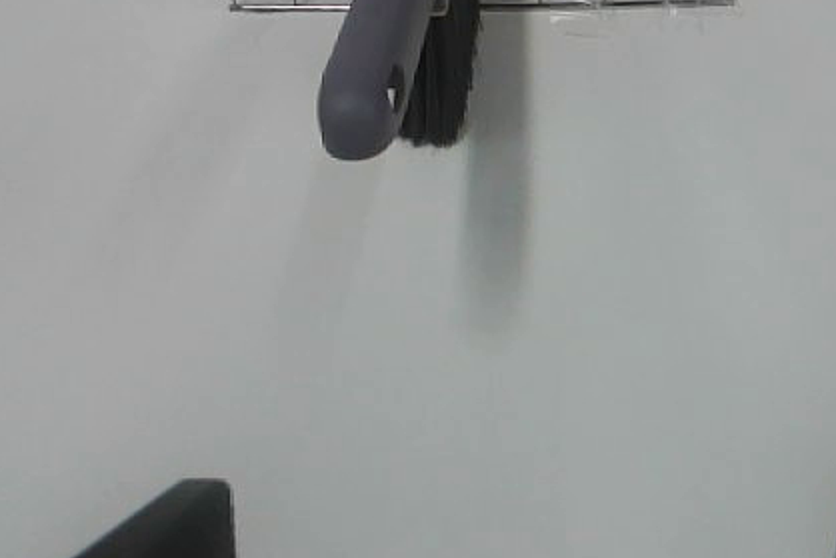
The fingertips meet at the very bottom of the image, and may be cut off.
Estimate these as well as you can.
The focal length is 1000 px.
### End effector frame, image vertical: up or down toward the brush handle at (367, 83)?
Up

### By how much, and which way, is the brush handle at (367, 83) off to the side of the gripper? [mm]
Left 54 millimeters

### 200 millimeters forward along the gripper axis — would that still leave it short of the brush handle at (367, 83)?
Yes

